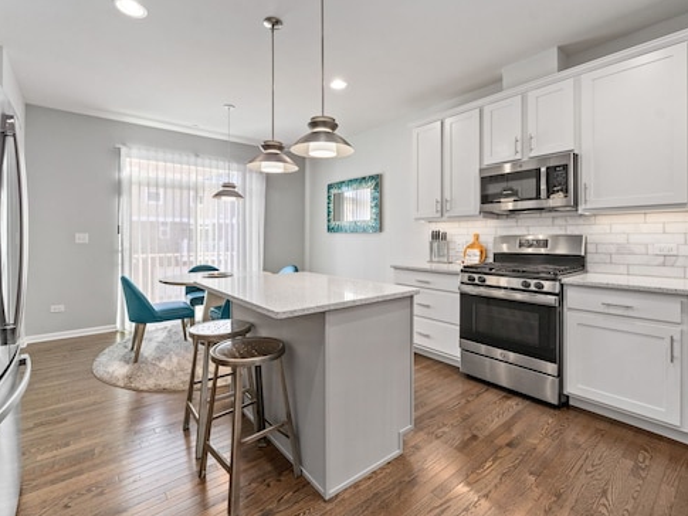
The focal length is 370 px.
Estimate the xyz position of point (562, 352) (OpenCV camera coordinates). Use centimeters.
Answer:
(153, 66, 255)

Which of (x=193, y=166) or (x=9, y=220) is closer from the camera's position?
(x=9, y=220)

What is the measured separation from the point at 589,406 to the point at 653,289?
0.92m

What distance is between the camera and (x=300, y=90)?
3798mm

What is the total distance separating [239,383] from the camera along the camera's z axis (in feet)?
5.43

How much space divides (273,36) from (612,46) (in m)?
2.61

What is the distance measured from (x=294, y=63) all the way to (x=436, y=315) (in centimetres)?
261

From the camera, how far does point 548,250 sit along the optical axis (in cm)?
307

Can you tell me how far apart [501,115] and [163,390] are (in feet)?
11.8

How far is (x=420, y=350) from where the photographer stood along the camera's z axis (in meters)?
3.80

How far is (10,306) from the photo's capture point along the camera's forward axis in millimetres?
1452

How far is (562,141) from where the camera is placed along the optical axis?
2.76 meters

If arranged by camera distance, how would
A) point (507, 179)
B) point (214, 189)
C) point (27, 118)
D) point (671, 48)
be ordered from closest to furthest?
point (671, 48) → point (507, 179) → point (27, 118) → point (214, 189)

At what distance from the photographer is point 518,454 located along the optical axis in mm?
2064

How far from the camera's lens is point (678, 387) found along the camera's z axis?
2091 millimetres

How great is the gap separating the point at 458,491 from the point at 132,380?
2696 mm

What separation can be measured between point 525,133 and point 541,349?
1.71 meters

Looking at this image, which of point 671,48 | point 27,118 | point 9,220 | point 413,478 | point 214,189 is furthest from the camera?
point 214,189

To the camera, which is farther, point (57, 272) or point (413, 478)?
point (57, 272)

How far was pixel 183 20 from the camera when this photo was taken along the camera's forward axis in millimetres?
2626

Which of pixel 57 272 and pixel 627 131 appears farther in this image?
pixel 57 272

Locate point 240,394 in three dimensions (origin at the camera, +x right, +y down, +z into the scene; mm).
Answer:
(-459, 611, 1689)

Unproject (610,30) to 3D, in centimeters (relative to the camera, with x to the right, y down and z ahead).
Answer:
(196, -167, 263)
